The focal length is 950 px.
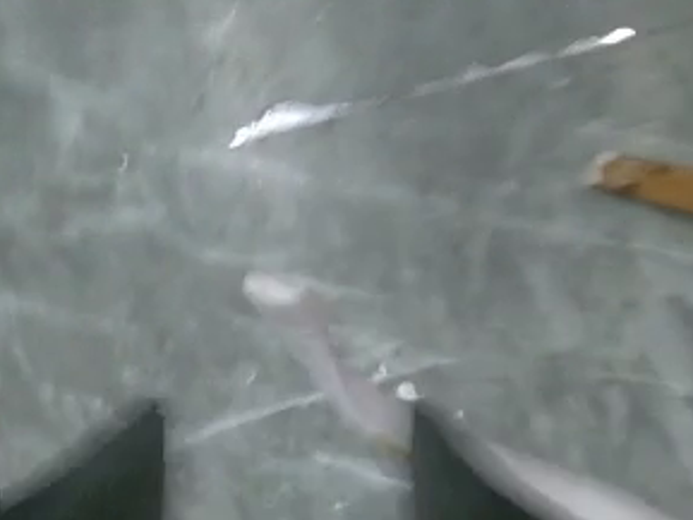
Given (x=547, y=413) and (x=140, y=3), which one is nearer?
(x=547, y=413)

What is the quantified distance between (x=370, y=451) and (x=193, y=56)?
0.419 feet

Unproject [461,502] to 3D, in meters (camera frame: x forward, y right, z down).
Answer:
(0.103, 0.013, 0.027)

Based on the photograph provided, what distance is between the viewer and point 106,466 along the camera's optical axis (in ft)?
0.372

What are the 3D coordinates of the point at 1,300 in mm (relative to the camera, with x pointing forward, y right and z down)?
(292, -108, 13)

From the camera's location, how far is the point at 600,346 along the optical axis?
0.260m

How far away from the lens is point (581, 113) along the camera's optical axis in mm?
262

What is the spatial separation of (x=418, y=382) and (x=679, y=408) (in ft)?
0.233

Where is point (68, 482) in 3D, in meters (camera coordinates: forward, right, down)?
(0.106, -0.032, 0.026)

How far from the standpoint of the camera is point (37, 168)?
0.954ft

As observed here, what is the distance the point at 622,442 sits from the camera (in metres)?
0.258

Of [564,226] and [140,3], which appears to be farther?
[140,3]

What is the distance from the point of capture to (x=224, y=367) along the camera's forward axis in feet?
0.914

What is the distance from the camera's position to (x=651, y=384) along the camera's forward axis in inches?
10.12

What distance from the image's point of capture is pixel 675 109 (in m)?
0.258

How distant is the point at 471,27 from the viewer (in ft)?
0.880

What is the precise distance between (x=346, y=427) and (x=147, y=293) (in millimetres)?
72

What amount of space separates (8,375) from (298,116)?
0.397 feet

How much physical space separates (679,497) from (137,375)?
15.9cm

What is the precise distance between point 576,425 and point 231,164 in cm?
12.4
